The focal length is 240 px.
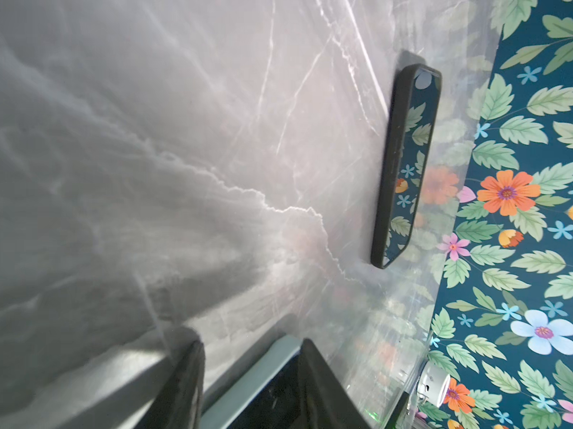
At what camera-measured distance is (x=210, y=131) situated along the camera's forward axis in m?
0.078

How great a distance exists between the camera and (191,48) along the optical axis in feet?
0.223

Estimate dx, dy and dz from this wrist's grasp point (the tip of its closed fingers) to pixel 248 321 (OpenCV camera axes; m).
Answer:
(-0.005, -0.004, 0.020)

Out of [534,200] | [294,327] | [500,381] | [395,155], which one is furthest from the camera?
[500,381]

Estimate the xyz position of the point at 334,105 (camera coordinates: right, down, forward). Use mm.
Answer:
(24, -53, 130)

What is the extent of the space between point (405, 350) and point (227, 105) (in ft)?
1.682

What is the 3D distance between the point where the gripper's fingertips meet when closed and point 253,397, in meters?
0.030

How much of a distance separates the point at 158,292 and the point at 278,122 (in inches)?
3.04

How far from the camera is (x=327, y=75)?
0.121m

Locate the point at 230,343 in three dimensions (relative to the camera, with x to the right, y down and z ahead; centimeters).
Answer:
(-2.6, 5.5, 10.6)

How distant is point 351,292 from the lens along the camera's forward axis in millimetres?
206

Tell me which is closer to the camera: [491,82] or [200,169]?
[200,169]

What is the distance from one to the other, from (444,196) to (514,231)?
0.872ft

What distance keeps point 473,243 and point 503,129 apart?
229mm

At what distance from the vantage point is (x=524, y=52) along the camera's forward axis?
512mm

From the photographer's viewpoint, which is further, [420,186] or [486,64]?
[486,64]

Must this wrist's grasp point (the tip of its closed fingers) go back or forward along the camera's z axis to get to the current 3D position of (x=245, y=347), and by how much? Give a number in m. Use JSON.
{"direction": "forward", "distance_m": 0.023}

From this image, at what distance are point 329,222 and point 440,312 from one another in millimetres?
684

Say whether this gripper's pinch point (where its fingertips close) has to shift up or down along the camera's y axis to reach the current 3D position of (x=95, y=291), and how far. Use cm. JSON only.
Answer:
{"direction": "up", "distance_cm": 3.2}

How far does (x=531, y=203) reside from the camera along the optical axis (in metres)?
0.545

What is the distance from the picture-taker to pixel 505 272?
1.933 feet

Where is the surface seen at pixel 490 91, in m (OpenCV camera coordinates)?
(0.402, -0.231, 0.549)

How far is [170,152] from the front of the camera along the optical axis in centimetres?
6.9

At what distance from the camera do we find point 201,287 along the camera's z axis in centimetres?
8.7

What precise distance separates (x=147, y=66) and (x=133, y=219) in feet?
0.130

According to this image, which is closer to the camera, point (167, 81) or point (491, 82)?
point (167, 81)

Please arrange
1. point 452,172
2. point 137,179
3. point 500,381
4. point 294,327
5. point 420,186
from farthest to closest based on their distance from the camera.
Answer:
point 500,381 > point 452,172 > point 420,186 > point 294,327 > point 137,179
